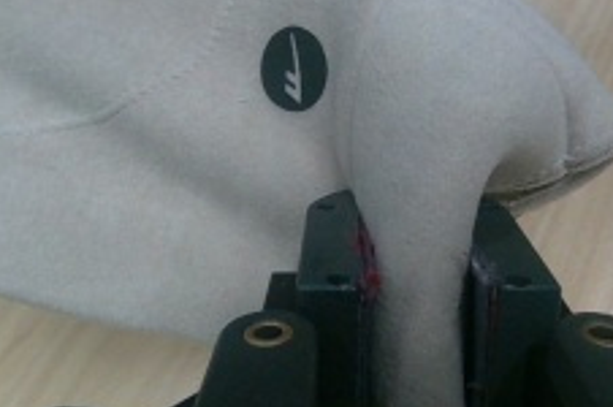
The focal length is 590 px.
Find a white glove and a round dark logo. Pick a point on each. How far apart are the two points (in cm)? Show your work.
White glove: at (153, 77), depth ≈ 12.8 cm
Round dark logo: at (294, 66), depth ≈ 11.8 cm
Difference in the image plane ≈ 3.2 cm
Depth difference = 12.8 − 11.8 = 1.0 cm
Distance = √(difference in the image plane² + depth difference²) = √(3.2² + 1.0²) = 3.4 cm
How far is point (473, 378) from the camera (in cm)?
8.2
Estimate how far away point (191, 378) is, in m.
0.20
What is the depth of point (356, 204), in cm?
10.1
